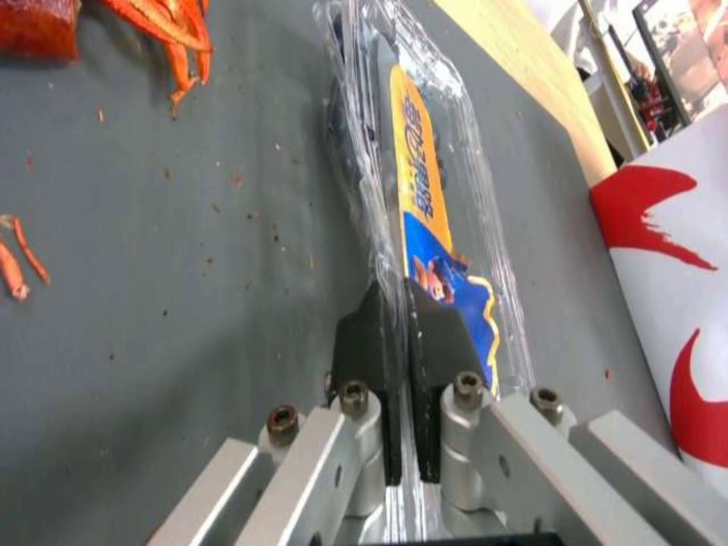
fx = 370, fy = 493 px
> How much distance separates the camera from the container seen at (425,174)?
approximately 17.0cm
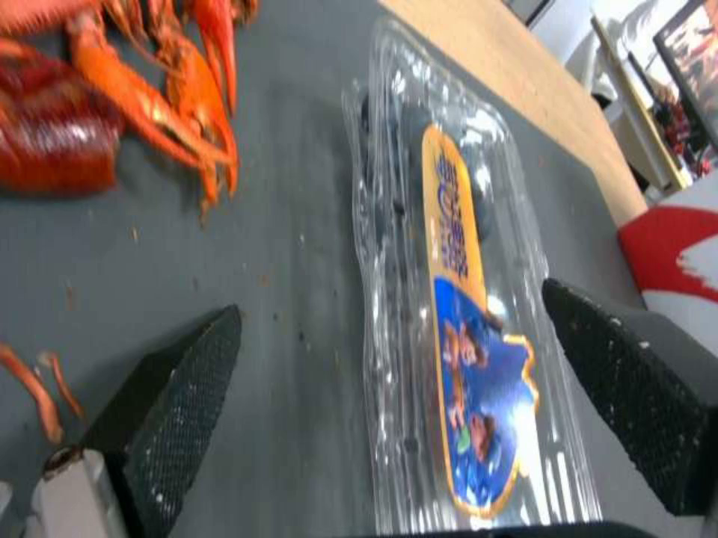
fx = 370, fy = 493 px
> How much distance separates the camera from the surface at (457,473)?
approximately 13.3cm
